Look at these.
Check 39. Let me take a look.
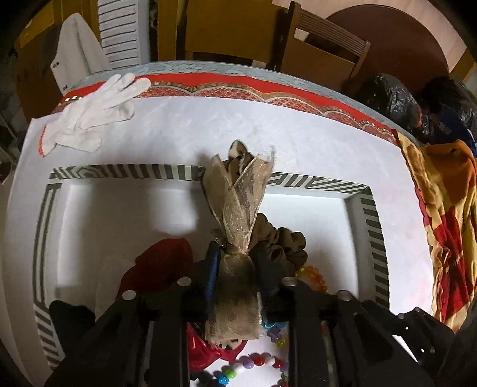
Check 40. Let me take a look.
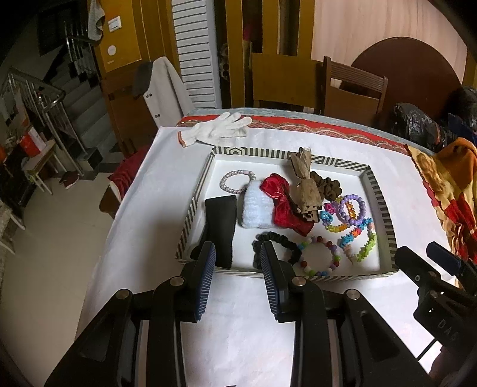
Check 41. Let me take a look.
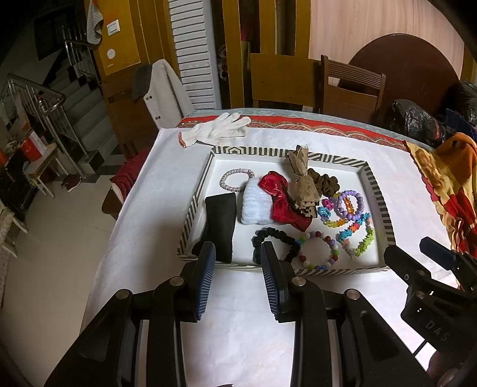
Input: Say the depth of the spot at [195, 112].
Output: 54.0 cm
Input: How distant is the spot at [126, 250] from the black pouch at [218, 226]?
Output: 17.5 cm
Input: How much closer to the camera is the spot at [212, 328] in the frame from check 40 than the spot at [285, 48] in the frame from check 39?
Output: 26.6 cm
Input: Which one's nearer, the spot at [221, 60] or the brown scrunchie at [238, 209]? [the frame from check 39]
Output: the brown scrunchie at [238, 209]
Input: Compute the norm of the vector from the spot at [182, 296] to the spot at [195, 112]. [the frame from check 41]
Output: 58.5 cm
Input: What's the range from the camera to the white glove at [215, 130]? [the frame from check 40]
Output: 42.9 cm
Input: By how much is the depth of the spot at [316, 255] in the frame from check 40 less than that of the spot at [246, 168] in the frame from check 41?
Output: 10.5 cm
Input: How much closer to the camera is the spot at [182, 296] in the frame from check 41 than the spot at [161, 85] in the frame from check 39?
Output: 14.6 cm
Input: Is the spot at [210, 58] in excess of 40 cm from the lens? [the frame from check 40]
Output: yes
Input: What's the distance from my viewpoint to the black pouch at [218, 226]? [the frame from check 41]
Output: 24.5 cm
